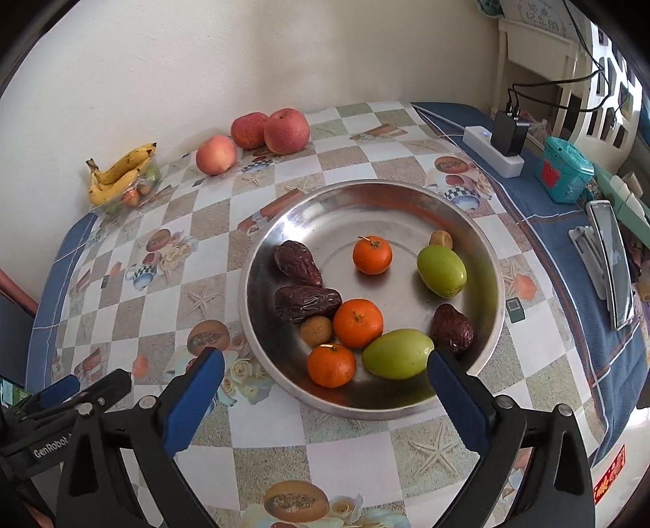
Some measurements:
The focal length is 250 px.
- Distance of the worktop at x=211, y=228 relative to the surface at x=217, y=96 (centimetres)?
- About 32.4 cm.
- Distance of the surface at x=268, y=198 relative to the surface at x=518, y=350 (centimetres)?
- About 32.9 cm.
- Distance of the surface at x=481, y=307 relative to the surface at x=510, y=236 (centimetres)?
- About 11.7 cm.
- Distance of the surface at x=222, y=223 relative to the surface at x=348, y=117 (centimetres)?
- About 31.4 cm.
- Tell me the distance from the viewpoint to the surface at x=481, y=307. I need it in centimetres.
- About 18.4 cm.
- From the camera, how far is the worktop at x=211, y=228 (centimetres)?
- About 30.6 cm.
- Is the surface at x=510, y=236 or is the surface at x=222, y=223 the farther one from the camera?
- The surface at x=222, y=223.
